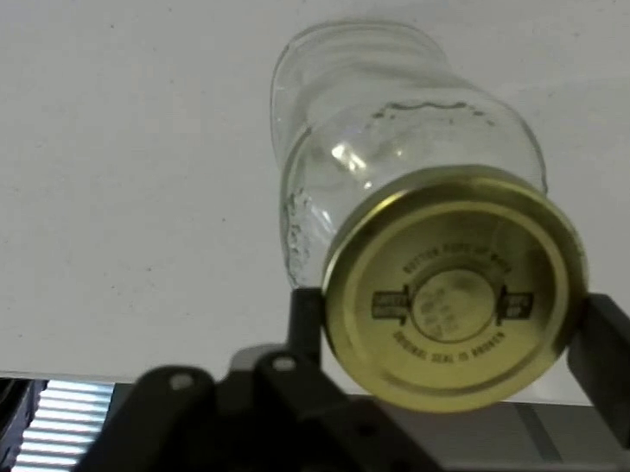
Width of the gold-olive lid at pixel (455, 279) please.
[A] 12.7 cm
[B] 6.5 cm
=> B
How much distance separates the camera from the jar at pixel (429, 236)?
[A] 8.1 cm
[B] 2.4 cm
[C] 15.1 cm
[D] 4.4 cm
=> C
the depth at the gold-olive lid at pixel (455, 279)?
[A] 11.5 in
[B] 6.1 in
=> B
